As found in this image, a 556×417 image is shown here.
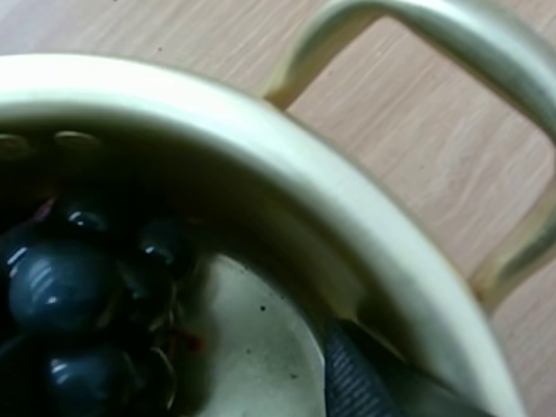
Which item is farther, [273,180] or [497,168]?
[497,168]

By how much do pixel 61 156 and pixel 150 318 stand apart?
3.8 centimetres

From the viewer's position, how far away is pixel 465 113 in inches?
6.44

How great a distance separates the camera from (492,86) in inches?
2.87

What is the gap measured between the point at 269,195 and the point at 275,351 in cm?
7.3

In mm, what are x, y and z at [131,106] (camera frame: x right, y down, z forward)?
(-25, -18, 88)

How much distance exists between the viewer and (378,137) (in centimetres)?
16.2

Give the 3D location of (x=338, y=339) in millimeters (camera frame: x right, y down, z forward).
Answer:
(12, 27, 107)

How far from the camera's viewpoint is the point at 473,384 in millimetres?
80

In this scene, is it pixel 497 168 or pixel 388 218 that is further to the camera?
pixel 497 168

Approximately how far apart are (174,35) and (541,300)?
0.14 meters

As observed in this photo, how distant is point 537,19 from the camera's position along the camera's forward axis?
0.17 meters

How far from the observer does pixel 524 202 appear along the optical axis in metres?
0.16

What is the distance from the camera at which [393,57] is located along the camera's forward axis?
16.6 centimetres

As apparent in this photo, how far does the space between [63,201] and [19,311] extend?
25 millimetres

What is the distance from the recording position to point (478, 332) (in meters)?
0.08

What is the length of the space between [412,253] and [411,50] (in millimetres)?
104

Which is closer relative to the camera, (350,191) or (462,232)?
(350,191)

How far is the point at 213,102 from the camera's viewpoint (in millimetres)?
87

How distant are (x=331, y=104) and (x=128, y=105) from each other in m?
0.09

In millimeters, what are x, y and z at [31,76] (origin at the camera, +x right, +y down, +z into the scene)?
(-43, -23, 88)
